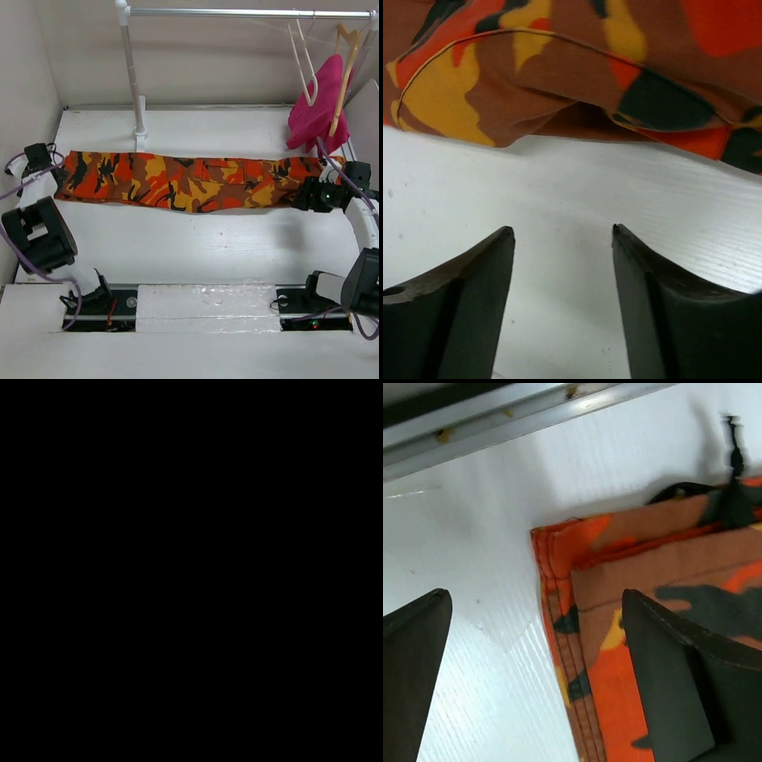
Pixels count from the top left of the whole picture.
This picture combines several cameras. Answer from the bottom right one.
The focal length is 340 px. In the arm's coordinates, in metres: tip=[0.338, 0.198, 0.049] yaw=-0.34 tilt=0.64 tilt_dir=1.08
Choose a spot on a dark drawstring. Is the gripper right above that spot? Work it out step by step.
Dark drawstring: pixel (732, 476)
Spot straight below the gripper: (529, 572)
Error right in the image ≈ 0.105 m
Error up in the image ≈ 0.050 m
Image right, in the arm's axes = (cos(yaw), sin(yaw)) = (cos(-0.34), sin(-0.34)) = (0.943, -0.333)
Image up, in the arm's axes = (-sin(yaw), cos(yaw)) = (0.333, 0.943)
Move = error right × image right + error up × image up = 0.105 × (0.943, -0.333) + 0.050 × (0.333, 0.943) = (0.116, 0.012) m
Goal = tip + move = (0.338, 0.198) + (0.116, 0.012) = (0.454, 0.210) m
Length of the move = √(0.116² + 0.012²) = 0.117 m
Lined up (within 0.02 m)? 0.117 ≥ 0.02, so no
